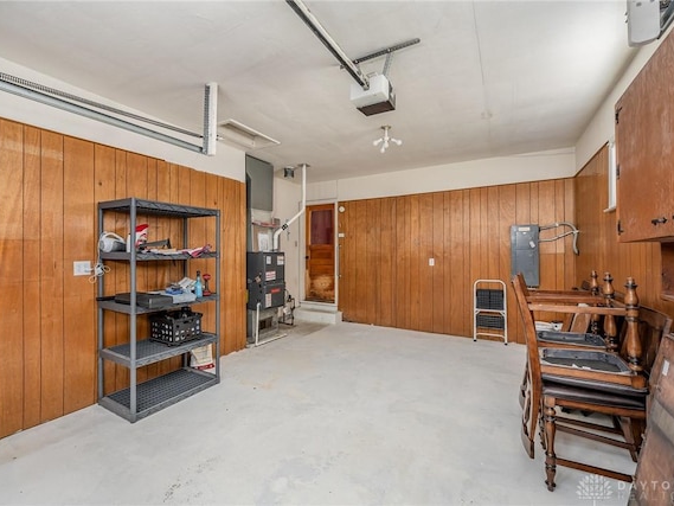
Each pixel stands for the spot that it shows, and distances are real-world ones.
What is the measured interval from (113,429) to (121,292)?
46.7 inches

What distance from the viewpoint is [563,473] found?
6.37 feet

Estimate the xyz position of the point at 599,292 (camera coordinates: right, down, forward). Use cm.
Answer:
(218, 32, 268)

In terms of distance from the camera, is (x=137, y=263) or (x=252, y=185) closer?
(x=137, y=263)

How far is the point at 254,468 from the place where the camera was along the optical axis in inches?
75.9

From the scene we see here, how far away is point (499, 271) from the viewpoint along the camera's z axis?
4.85m

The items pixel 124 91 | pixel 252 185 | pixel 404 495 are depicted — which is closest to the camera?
pixel 404 495

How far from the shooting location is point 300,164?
5150 mm

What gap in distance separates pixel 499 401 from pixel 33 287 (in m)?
3.93

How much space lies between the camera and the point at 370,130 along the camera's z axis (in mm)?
3778

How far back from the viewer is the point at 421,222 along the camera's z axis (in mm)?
5416

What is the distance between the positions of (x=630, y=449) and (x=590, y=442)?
0.30 metres

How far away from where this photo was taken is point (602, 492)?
1778 millimetres

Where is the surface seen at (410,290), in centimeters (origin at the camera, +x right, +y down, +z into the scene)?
(126, 65, 550)

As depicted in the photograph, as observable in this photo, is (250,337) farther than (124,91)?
Yes

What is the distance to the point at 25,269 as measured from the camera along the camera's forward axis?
92.2 inches

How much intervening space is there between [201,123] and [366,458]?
11.8ft

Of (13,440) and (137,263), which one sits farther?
(137,263)

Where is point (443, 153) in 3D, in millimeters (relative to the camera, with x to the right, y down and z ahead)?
(1552, -1453, 4657)

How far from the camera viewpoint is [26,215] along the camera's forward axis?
7.70 feet

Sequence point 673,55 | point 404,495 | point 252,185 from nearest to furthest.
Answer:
point 673,55
point 404,495
point 252,185

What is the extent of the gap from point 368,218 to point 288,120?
282 centimetres

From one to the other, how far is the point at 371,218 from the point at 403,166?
42.8 inches
